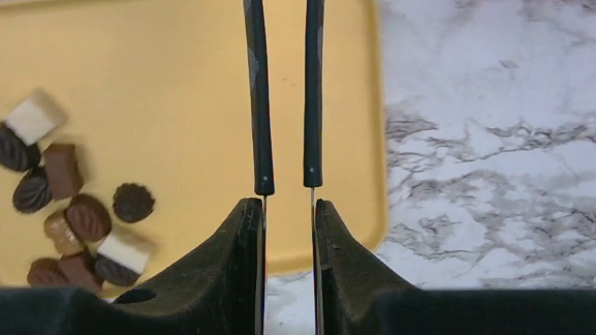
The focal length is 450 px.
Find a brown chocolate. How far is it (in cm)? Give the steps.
Pixel: (61, 162)
Edges: (57, 144), (68, 196)
Size in pixels = √((68 − 57)² + (196 − 144)²) = 53 px
True size ≈ 3.6 cm
Depth = focal length × true size / size in pixels = 450 × 3.6 / 53 = 30.6 cm
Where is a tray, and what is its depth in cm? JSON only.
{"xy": [131, 51], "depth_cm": 28.8}
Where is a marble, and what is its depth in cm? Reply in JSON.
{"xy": [563, 109], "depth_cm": 34.1}
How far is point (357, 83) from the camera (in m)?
0.311
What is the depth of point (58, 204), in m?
0.320
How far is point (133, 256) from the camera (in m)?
0.321
